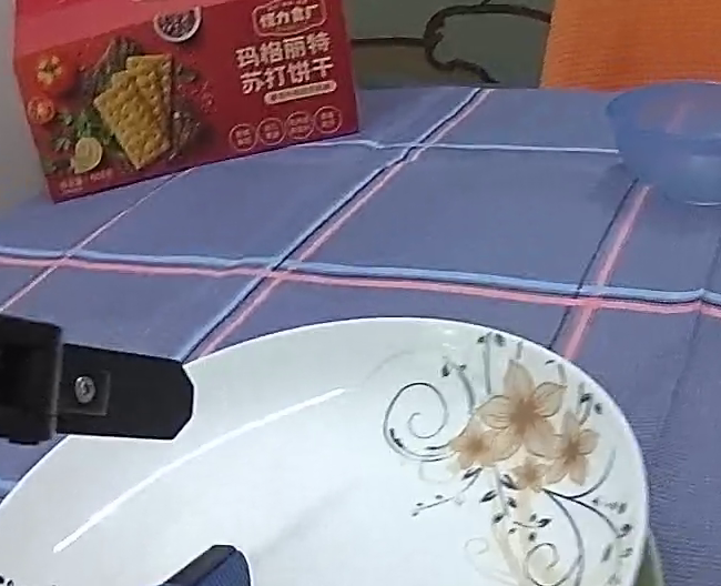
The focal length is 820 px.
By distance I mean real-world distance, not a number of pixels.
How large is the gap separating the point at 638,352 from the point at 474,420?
0.11 meters

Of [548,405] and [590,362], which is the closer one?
[548,405]

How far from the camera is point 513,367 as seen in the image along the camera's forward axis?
19.9 cm

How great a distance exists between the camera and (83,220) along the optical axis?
521 mm

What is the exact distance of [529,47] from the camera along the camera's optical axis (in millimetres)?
1557

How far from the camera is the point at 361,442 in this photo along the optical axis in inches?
8.63

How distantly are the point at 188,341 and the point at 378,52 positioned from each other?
1.46 meters

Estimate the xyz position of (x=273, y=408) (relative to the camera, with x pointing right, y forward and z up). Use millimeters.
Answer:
(-25, 233, -32)

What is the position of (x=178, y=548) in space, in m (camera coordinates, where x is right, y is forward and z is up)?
(-0.050, 0.208, -0.066)

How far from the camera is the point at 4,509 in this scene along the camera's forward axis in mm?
197

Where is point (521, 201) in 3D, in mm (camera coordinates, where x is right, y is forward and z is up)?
(82, 420, 48)

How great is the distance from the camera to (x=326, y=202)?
1.519ft

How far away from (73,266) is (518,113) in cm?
30.5

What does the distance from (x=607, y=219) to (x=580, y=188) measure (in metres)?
0.04

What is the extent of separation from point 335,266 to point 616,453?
0.811 ft

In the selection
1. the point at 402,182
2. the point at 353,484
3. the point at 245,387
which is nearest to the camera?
the point at 353,484

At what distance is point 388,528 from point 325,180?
323 millimetres

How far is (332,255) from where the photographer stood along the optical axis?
0.40m

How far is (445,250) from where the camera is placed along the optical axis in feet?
1.27

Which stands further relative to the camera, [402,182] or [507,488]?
[402,182]

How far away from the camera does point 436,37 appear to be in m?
1.64

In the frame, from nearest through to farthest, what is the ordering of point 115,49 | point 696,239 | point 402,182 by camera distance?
point 696,239 < point 402,182 < point 115,49

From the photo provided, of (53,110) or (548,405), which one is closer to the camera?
(548,405)
